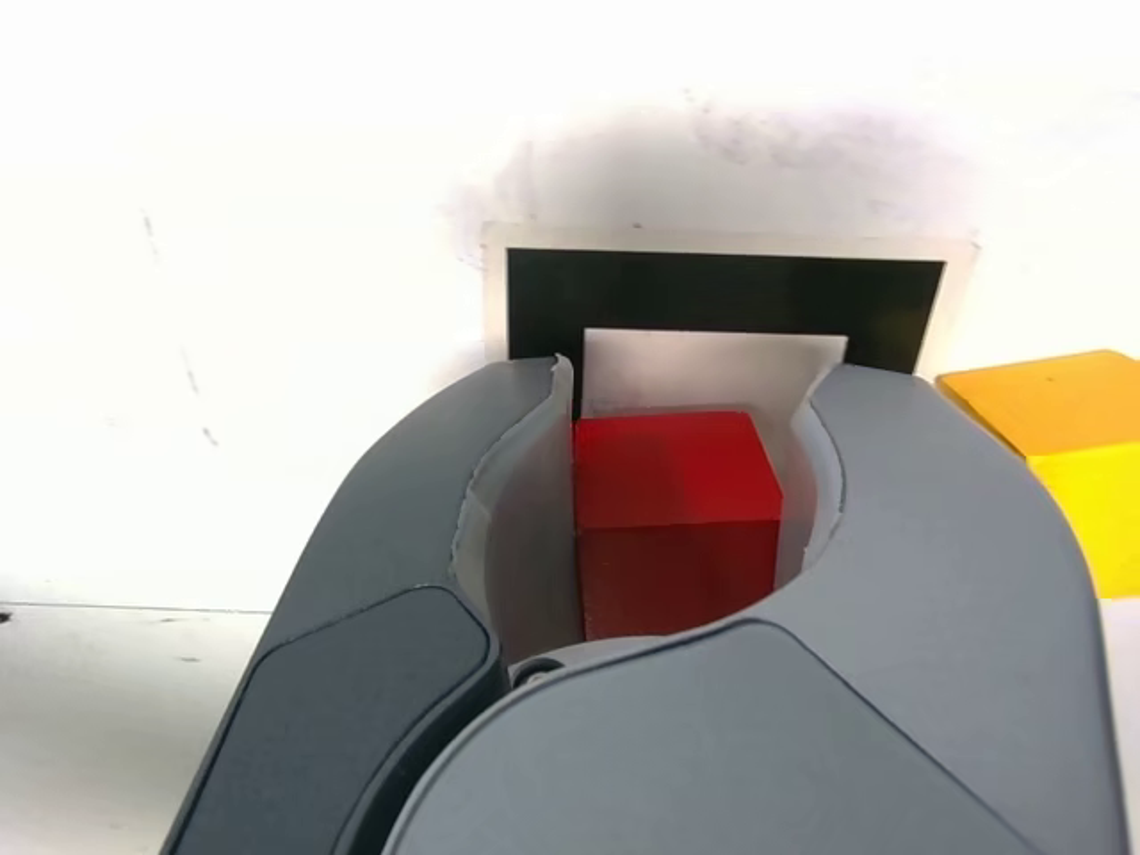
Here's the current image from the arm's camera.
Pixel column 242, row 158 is 0 centimetres above the table.
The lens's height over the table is 15 centimetres.
